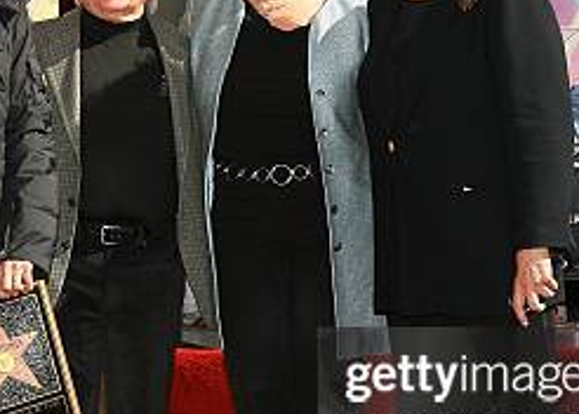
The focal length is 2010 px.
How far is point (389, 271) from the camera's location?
5167mm

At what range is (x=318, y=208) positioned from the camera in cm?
535

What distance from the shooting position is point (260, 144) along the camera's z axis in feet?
17.6

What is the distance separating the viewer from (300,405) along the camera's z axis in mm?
5460

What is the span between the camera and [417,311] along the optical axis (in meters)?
5.06

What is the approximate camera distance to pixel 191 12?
561 centimetres

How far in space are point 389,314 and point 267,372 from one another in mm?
458

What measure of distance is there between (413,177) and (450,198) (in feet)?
0.41

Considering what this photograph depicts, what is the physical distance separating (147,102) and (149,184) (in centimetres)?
23

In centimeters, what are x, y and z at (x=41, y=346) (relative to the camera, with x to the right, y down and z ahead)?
(-62, 35, 497)

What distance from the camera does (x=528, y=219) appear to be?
4930 mm

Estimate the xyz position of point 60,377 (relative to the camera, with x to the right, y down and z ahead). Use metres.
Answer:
(-0.58, 0.43, 5.01)

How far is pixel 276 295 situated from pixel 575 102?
258 centimetres

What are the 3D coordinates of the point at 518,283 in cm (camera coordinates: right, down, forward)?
(56, 19, 494)

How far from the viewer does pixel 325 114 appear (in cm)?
532

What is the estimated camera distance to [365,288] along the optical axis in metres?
5.34

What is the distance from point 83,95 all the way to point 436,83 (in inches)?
38.9

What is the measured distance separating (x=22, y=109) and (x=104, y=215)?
1.52 ft
